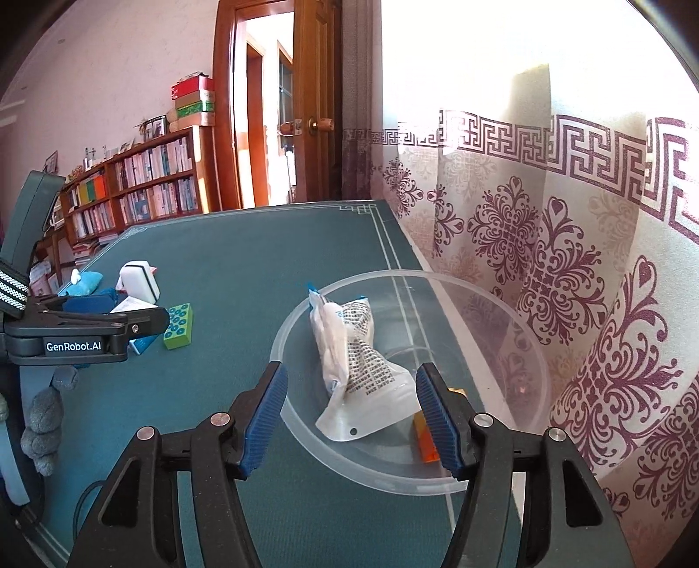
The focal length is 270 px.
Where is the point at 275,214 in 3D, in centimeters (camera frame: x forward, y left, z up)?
(57.9, 17.1, 18.6)

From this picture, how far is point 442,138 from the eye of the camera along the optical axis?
27.0cm

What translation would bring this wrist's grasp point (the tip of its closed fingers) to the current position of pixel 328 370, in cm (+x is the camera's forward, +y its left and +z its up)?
(5.5, 1.6, -1.6)

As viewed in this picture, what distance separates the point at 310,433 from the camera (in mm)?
140

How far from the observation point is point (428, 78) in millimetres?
366

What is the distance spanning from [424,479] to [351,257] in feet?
1.061

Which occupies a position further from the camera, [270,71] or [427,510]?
[270,71]

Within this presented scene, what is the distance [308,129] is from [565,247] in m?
0.845

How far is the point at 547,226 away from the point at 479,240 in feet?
0.540

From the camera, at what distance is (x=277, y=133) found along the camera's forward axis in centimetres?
268.6

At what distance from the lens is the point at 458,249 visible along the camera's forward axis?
32.5 centimetres

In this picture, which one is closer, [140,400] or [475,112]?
[140,400]

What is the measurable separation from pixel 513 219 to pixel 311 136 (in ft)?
2.465

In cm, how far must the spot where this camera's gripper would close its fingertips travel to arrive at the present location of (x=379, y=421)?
6.1

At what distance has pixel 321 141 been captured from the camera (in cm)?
88.5

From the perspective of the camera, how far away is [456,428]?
0.072 metres

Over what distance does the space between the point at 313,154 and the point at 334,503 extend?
95.2 cm

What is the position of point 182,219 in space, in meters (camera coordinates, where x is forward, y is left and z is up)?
(0.609, 0.456, 0.206)

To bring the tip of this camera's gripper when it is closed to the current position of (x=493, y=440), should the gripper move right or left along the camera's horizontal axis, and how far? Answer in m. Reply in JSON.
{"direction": "right", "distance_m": 0.041}

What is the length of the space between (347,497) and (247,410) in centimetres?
11.0

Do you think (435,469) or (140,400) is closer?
(435,469)

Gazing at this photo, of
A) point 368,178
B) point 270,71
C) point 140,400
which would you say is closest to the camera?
point 140,400

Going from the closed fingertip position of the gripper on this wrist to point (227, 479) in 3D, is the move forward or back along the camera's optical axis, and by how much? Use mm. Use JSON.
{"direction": "back", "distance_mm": 79}

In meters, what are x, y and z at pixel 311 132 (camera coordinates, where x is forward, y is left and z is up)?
(0.782, 0.129, 0.552)

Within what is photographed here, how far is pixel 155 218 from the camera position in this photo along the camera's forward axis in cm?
138.9

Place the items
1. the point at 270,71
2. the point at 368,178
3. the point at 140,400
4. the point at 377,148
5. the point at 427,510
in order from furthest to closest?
the point at 270,71 → the point at 368,178 → the point at 377,148 → the point at 140,400 → the point at 427,510

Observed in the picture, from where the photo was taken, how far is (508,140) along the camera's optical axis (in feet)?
0.826
